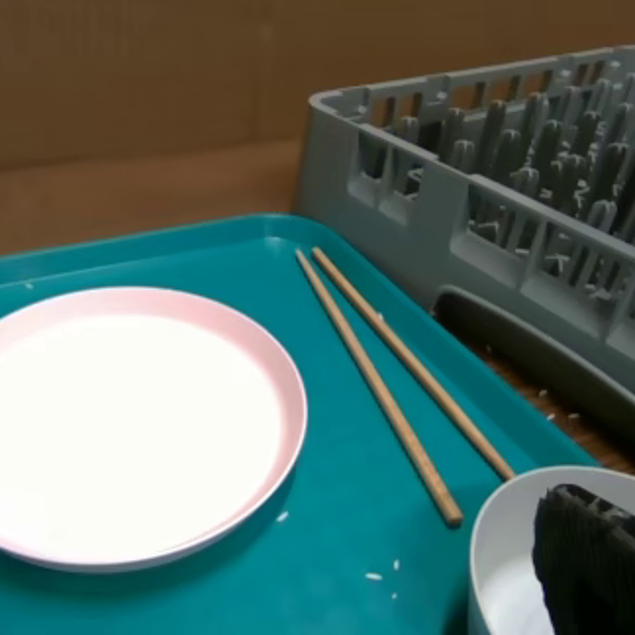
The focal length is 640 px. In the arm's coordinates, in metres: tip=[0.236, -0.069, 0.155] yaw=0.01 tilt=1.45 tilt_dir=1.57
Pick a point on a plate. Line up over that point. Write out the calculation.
Plate: pixel (112, 422)
Going straight down, the gripper lands: below the picture
Gap right in the picture ≈ -0.052 m
Gap up in the picture ≈ 0.172 m
Picture right, in the arm's axes = (cos(yaw), sin(yaw)) = (cos(0.01), sin(0.01)) = (1.000, 0.010)
Picture up, in the arm's axes = (-sin(yaw), cos(yaw)) = (-0.010, 1.000)
Move = gap right × picture right + gap up × picture up = -0.052 × (1.000, 0.010) + 0.172 × (-0.010, 1.000) = (-0.054, 0.171) m
New position = tip + move = (0.236, -0.069) + (-0.054, 0.171) = (0.182, 0.102) m
Distance to move = √((-0.054)² + 0.171²) = 0.179 m
Lined up before the move (within 0.02 m)? 0.179 ≥ 0.02, so no
